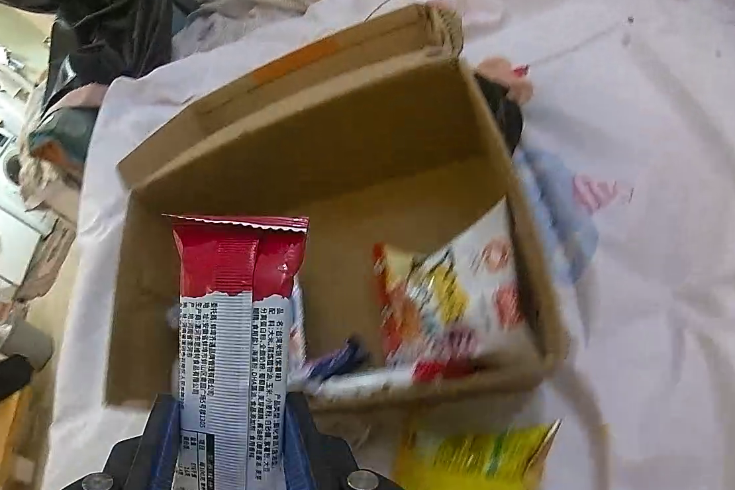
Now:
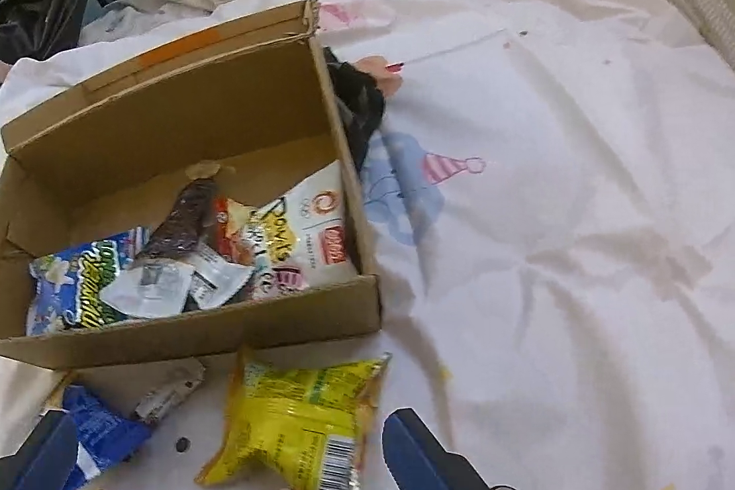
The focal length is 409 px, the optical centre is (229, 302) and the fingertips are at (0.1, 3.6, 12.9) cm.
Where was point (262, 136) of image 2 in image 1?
[407, 166]
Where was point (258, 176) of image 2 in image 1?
[407, 211]
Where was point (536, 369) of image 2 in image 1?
[685, 423]
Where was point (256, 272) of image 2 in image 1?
[426, 335]
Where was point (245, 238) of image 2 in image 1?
[410, 295]
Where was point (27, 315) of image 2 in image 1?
[169, 366]
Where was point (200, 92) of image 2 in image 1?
[339, 119]
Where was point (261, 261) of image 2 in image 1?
[432, 323]
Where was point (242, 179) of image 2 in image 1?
[390, 215]
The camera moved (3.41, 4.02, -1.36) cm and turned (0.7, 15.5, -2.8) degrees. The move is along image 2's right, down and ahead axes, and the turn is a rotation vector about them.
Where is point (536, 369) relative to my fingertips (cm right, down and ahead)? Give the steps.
In image 1: (685, 423)
Lens distortion: too large to triangulate
Depth by eye ≈ 17.3 cm
Right of the camera ≈ 16.6 cm
Down from the camera ≈ 3.6 cm
From the fingertips = (right, down, depth) - fingertips = (16.6, 3.6, 17.3) - (0.1, 3.6, 12.9) = (16.5, 0.0, 4.4) cm
Is that point where the fingertips would close? no
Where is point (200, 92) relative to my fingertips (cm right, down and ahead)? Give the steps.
In image 1: (339, 119)
Lens distortion: too large to triangulate
Depth by eye ≈ 27.4 cm
Right of the camera ≈ -2.2 cm
Down from the camera ≈ -15.6 cm
From the fingertips = (right, down, depth) - fingertips = (-2.2, -15.6, 27.4) - (0.1, 3.6, 12.9) = (-2.3, -19.2, 14.5) cm
Is that point where the fingertips would close? no
